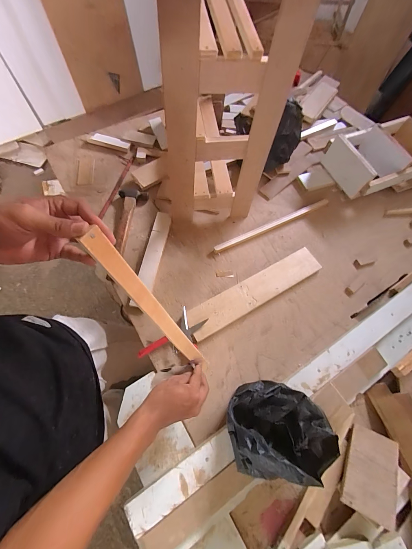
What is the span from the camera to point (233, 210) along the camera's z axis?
0.765m

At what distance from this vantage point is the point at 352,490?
471 millimetres

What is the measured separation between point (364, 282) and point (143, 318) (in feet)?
2.073

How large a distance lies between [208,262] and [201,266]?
1.06 inches

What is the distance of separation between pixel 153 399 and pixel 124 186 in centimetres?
65.9

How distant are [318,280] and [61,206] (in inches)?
25.49

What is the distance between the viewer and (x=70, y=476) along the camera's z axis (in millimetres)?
350

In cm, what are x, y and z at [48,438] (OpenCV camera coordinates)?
(-21.1, 22.0, 32.9)

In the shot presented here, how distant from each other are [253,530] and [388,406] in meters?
0.381

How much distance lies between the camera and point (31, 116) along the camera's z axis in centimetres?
175.7

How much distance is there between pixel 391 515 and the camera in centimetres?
44.8

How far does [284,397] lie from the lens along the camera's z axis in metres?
0.494

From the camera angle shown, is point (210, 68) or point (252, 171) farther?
point (252, 171)

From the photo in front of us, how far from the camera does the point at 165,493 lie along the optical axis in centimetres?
45.5

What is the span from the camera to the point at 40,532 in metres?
0.298

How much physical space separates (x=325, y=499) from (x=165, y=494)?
12.12 inches

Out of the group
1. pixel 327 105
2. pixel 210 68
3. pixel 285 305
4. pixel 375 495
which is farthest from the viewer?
pixel 327 105

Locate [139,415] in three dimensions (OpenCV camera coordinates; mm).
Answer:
(-110, 234, 407)

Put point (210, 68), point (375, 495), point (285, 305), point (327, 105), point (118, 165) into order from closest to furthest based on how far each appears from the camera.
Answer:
point (210, 68) → point (375, 495) → point (285, 305) → point (118, 165) → point (327, 105)

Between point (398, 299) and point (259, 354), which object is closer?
point (259, 354)

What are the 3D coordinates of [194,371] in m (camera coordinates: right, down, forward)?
(-0.023, 0.195, 0.498)

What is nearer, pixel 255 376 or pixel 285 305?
pixel 255 376

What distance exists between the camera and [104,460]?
14.36 inches
